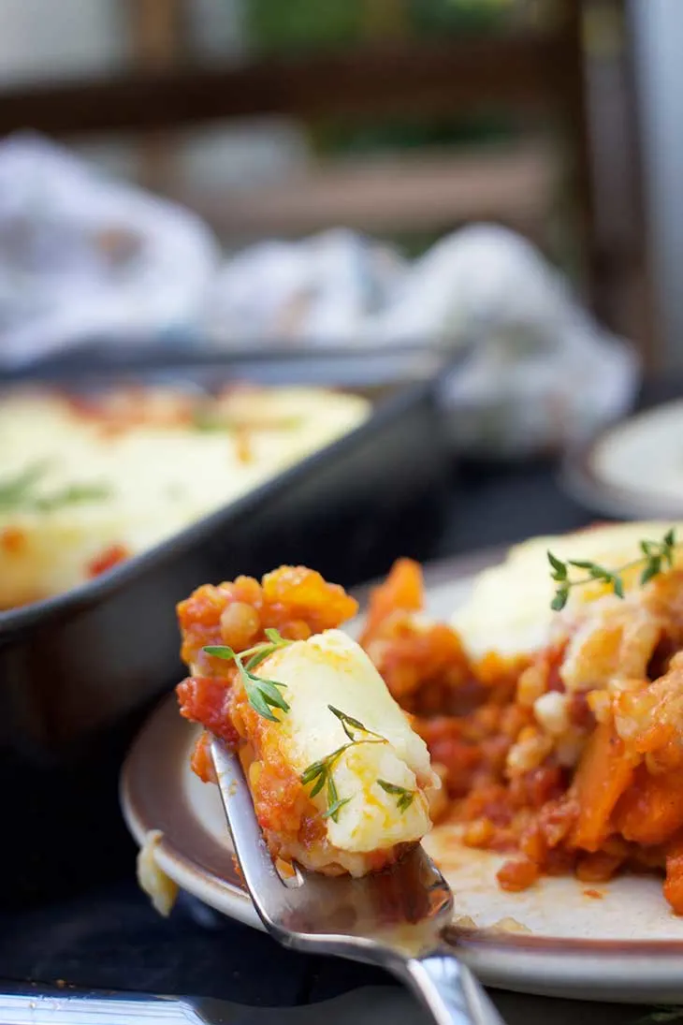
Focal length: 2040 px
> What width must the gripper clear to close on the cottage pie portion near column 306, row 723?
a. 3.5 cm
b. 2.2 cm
a.
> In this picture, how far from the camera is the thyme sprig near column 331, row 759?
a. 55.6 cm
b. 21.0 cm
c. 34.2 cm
c.
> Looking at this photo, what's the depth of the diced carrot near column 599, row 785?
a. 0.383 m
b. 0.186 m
a.
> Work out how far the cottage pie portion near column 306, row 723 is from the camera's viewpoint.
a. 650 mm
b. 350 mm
b.
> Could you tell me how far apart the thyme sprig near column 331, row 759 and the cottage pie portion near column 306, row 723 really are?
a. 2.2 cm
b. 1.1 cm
b.
